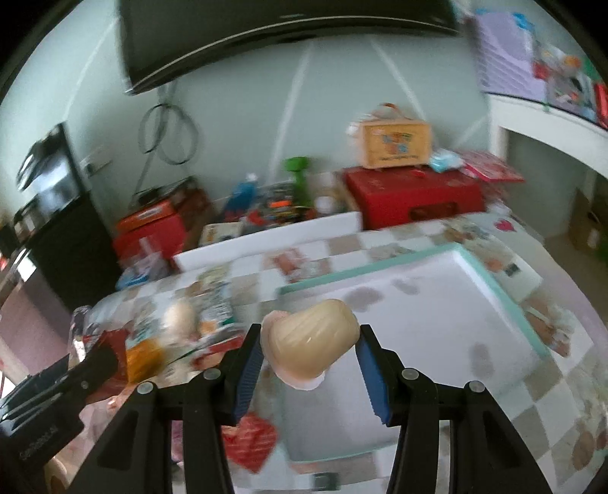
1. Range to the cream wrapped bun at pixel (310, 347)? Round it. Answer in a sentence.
From where the picture was taken, the cream wrapped bun at pixel (310, 347) is about 10 cm away.
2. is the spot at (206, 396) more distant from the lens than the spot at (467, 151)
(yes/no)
No.
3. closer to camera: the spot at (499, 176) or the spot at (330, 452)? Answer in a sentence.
Of the spot at (499, 176) and the spot at (330, 452), the one in front from the camera's view is the spot at (330, 452).
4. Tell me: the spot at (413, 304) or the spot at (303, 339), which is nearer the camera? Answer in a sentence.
From the camera's viewpoint, the closer of the spot at (413, 304) and the spot at (303, 339) is the spot at (303, 339).
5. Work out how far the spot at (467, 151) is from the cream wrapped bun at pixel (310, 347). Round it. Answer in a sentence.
The real-world distance between the spot at (467, 151) and the cream wrapped bun at pixel (310, 347) is approximately 90 cm.
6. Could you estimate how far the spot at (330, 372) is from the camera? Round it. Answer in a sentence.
The camera sees the spot at (330, 372) at a depth of 24 cm.
